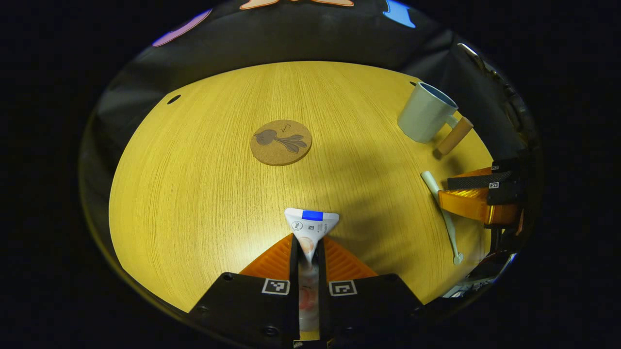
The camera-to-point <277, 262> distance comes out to 0.09 m.
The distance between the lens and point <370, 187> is 0.18 m.
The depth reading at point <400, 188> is 0.18 m.
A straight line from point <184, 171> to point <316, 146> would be 0.20 m long.
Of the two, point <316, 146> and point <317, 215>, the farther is point <316, 146>.
